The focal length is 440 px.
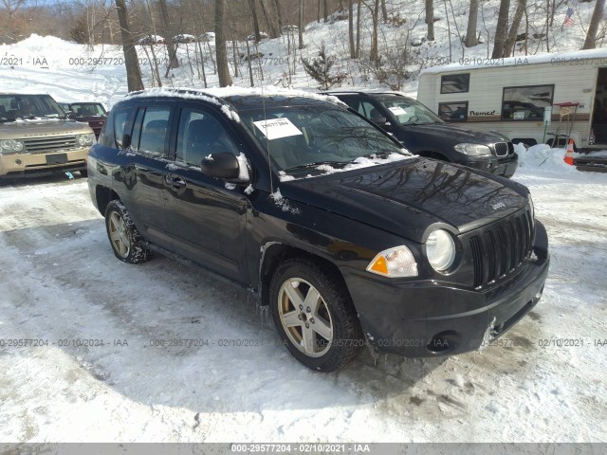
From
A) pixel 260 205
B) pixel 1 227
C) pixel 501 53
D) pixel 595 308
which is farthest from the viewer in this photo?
pixel 501 53

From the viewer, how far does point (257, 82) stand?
96.0 ft

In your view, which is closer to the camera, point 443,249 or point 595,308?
point 443,249

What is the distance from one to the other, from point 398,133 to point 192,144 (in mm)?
4801

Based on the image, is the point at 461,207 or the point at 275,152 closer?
the point at 461,207

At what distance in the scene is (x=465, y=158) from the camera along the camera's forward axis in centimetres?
695

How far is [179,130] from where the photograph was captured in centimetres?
394

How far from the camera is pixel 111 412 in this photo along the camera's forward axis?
270 cm

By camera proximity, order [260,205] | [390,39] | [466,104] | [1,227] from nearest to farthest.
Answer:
[260,205] < [1,227] < [466,104] < [390,39]

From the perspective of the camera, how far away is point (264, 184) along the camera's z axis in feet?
10.2

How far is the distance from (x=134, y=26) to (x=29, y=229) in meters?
20.6

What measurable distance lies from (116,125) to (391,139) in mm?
3155

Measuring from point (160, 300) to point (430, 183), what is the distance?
2.68 m

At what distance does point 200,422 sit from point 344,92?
7432 mm

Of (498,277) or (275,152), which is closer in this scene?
(498,277)

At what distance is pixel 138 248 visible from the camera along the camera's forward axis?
491 centimetres

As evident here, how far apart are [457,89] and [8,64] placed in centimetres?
3603

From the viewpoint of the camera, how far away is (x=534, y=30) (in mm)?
24984

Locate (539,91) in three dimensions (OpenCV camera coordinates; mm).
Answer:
(6145, -3548, 11414)

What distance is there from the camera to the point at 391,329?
8.20 feet

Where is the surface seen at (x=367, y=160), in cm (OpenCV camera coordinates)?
(52, -54, 353)

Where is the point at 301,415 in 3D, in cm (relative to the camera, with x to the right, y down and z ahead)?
(-1, 113, 262)

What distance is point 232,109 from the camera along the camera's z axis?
352cm
